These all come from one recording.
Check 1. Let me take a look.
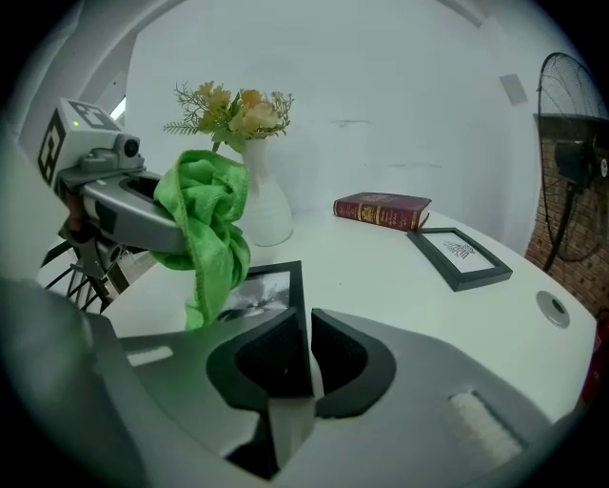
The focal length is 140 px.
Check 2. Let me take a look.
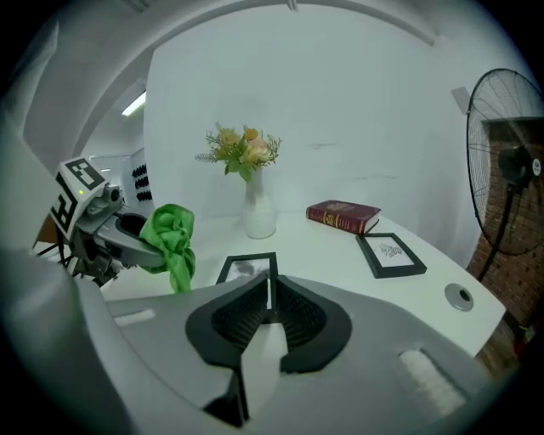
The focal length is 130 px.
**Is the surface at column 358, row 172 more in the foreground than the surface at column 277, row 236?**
no

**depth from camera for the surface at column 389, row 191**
0.497 m

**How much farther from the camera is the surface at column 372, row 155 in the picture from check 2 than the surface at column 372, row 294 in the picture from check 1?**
0.324 m

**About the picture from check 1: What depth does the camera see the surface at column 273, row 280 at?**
0.174 m

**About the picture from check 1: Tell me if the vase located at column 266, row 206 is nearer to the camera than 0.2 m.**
no

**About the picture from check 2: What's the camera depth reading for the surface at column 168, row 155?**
0.540 m

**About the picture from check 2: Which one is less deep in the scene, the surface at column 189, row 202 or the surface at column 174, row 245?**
the surface at column 174, row 245

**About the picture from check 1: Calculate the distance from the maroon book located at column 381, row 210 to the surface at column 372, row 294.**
0.208 m

